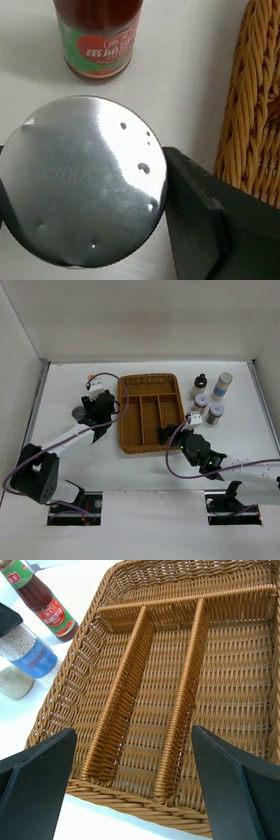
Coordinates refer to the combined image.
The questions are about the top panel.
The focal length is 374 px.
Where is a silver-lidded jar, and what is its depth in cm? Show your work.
Pixel: (81, 180)
Edges: (82, 95), (82, 266)
Apparent size = 266 - 95 = 171 px
Physical size ≈ 5.4 cm
Depth = focal length × physical size / apparent size = 374 × 5.4 / 171 = 11.8 cm
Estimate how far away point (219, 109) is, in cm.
28.6
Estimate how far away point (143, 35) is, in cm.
30.2
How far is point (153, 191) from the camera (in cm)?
11.6
